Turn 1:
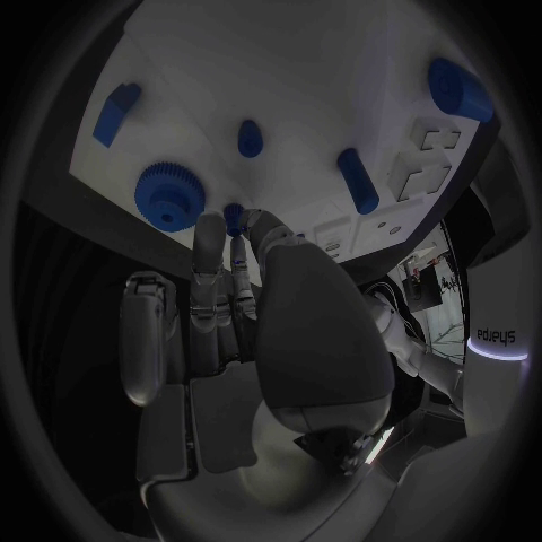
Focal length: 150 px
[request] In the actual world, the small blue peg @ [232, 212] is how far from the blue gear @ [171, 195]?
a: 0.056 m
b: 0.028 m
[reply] a
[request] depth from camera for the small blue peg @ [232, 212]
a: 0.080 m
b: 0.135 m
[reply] b
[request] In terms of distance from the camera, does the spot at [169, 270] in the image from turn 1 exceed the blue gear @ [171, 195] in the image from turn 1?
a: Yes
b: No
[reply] a
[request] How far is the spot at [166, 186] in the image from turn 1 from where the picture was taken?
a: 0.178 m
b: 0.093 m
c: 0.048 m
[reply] b
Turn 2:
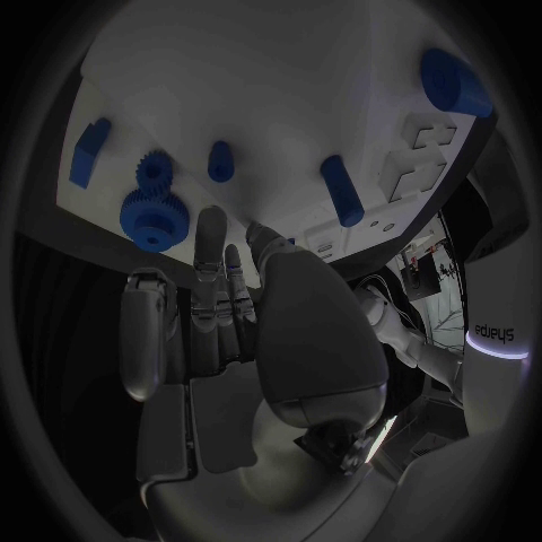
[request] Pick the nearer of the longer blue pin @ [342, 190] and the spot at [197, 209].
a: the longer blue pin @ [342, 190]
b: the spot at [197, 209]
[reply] a
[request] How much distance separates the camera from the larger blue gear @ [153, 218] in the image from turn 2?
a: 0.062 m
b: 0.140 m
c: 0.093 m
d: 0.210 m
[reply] c
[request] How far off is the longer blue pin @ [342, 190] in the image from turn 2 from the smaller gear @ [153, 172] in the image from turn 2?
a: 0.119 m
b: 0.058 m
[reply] a
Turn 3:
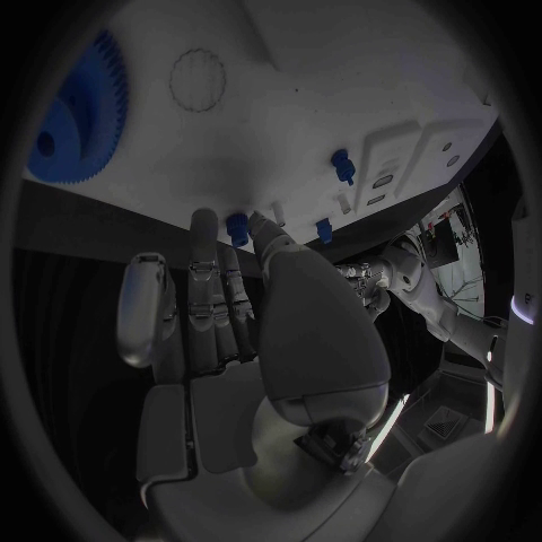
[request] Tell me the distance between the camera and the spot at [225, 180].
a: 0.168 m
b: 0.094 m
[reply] b
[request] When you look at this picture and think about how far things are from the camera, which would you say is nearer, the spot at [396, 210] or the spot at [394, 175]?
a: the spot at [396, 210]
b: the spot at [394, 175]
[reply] b
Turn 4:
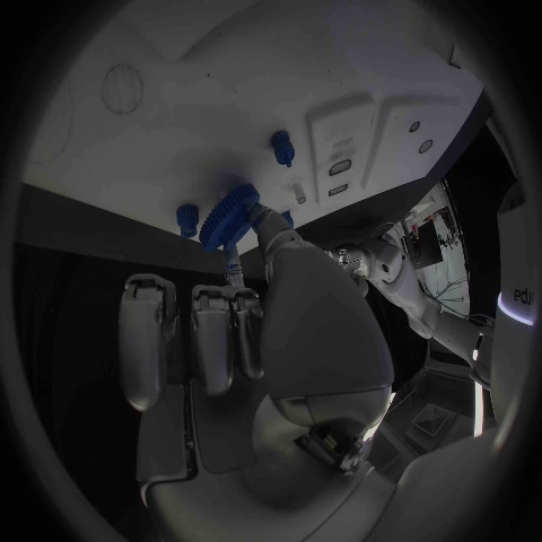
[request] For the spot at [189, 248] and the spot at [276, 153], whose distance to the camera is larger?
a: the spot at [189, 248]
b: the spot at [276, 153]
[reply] a
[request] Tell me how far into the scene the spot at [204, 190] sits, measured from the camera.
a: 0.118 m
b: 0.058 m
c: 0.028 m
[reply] a
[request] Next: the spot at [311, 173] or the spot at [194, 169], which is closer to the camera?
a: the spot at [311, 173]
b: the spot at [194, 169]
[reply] b
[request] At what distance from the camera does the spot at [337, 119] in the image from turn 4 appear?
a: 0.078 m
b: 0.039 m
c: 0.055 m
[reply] a
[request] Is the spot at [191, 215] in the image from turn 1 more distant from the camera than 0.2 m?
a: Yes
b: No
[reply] b
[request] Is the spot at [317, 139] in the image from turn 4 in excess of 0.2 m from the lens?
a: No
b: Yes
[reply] a
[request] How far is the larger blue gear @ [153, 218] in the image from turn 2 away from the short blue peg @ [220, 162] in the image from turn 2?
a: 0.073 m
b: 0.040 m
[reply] a
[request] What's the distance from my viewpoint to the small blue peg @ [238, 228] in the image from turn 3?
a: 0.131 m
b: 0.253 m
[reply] a
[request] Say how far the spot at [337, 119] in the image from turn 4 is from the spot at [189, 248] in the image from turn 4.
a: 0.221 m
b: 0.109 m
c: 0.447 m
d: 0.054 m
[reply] a
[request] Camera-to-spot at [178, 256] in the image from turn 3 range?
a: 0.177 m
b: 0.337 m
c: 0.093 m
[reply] a
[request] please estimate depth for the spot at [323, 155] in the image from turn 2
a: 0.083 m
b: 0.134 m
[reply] a
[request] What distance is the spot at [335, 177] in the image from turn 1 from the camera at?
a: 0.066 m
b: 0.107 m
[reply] b
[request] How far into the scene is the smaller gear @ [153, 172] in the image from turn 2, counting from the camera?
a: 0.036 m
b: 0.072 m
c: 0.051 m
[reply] b
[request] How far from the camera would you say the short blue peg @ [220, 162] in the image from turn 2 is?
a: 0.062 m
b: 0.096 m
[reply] a
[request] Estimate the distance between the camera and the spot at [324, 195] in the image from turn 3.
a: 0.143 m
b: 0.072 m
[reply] a
